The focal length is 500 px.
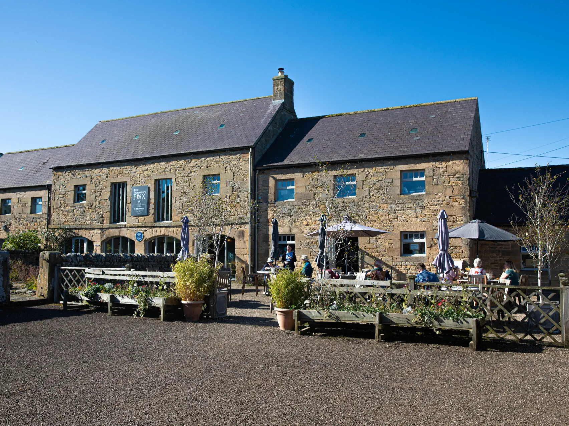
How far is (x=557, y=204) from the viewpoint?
1709cm

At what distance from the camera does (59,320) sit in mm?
10265

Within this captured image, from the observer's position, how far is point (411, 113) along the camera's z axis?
2139 cm

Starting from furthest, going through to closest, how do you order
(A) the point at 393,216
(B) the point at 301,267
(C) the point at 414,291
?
(A) the point at 393,216 → (B) the point at 301,267 → (C) the point at 414,291

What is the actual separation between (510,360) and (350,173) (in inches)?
508

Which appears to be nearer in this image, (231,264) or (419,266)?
(419,266)

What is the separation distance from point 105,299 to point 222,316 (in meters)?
2.73

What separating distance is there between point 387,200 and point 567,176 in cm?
710

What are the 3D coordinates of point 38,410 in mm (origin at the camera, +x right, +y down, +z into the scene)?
(-2344, 1885, 4722)

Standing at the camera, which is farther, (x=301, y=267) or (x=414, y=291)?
(x=301, y=267)

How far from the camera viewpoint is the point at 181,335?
8880 millimetres

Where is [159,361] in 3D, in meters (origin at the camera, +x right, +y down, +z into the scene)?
(-1.70, 2.03, 6.79)

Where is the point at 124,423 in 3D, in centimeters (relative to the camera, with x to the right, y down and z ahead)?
(-143, 188, 444)

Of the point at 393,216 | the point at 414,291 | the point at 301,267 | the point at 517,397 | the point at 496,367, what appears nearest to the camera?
the point at 517,397

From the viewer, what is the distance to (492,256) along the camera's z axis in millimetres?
18314

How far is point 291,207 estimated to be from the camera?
2020cm

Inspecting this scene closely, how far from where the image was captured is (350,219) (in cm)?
1483

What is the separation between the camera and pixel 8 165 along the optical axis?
101 ft

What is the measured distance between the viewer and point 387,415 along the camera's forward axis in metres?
4.76

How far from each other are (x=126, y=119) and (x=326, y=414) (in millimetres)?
25678

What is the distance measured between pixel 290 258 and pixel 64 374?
981cm

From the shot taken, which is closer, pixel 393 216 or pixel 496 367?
pixel 496 367

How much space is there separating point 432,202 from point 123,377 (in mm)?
14435
